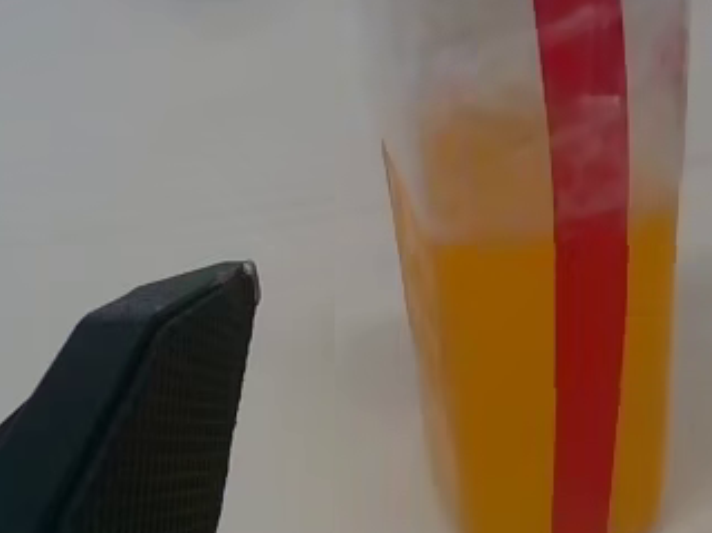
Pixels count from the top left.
What's the depth to the drink seen at x=534, y=389? 14.2 cm.
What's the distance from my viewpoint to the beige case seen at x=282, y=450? Not in frame.
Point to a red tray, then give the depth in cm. Not found.
Between point x=655, y=467 and point x=97, y=351, which is at greater depth? Point x=655, y=467.
is the camera less than 5.2 cm away from point x=184, y=525
(yes/no) No.
